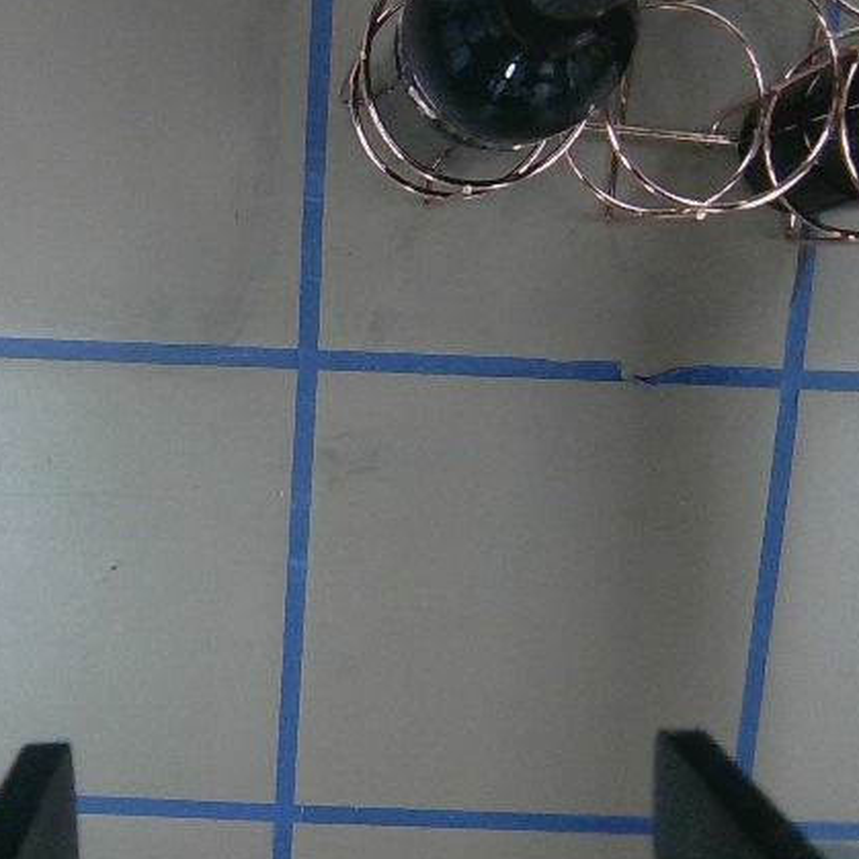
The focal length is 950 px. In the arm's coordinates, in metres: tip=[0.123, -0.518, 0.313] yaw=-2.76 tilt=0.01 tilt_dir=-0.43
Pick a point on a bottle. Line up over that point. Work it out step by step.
Bottle: at (517, 31)
Going straight down, the gripper lands at: (319, 470)
Error right in the picture ≈ 0.053 m
Error up in the picture ≈ 0.154 m
Picture right, in the arm's axes = (cos(yaw), sin(yaw)) = (cos(-2.76), sin(-2.76)) = (-0.928, -0.372)
Picture up, in the arm's axes = (-sin(yaw), cos(yaw)) = (0.372, -0.928)
Move = error right · picture right + error up · picture up = 0.053 · (-0.928, -0.372) + 0.154 · (0.372, -0.928) = (0.008, -0.163) m
Target = tip + move = (0.123, -0.518) + (0.008, -0.163) = (0.131, -0.681) m
Distance to move = √(0.008² + (-0.163)²) = 0.163 m
Already lined up (within 0.02 m)? 0.163 ≥ 0.02, so no
